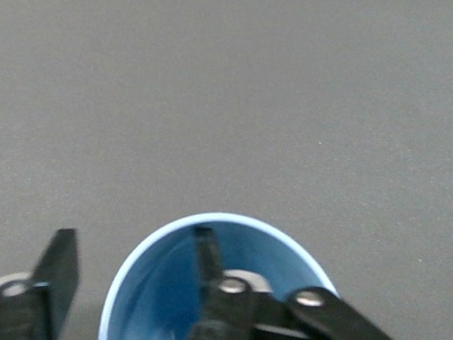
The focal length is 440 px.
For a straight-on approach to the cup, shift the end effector 0.2 inches to the right and 1.1 inches down.
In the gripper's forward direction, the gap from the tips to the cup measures 0.8 inches.
